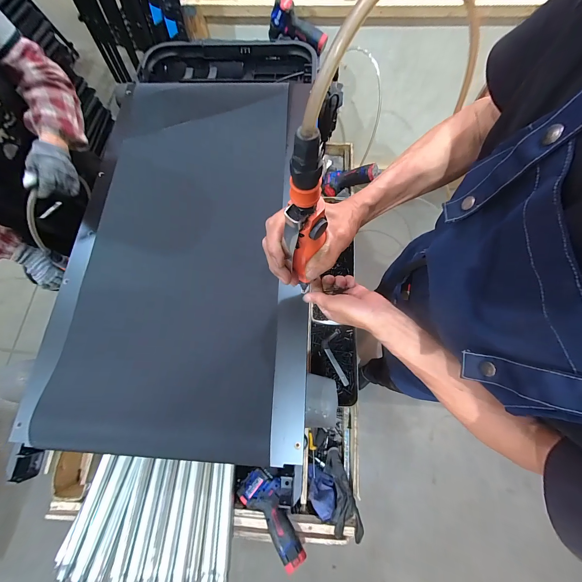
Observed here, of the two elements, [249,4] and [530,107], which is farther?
[249,4]

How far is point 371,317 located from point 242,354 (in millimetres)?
290

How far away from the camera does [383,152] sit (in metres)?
1.46

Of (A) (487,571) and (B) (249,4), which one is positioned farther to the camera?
(A) (487,571)

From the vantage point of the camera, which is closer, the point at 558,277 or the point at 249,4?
the point at 558,277

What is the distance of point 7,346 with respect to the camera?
1.44 meters

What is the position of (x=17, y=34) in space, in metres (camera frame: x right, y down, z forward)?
(-0.581, -0.545, 0.556)

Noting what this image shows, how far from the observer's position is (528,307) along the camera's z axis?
0.22 m

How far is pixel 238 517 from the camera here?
0.64 m

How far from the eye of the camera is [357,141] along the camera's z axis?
1.38 metres

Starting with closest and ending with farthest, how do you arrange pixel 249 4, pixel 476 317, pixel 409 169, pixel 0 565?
1. pixel 476 317
2. pixel 409 169
3. pixel 249 4
4. pixel 0 565

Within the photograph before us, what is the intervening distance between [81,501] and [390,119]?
1.82 m

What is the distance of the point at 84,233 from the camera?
54.9cm

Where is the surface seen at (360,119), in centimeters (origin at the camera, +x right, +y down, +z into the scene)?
(33.8, -83.2, 126.7)

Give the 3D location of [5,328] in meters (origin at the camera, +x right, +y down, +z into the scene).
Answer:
(-1.613, 0.210, 1.479)

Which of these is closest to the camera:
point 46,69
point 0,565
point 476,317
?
point 476,317

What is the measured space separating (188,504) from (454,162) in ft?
2.90

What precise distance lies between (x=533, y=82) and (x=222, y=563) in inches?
37.03

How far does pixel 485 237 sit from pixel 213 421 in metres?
0.47

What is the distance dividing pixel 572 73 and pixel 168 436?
622 millimetres

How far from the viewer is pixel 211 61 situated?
761 mm

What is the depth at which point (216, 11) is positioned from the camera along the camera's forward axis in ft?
3.06

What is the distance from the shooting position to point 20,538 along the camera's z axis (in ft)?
4.11
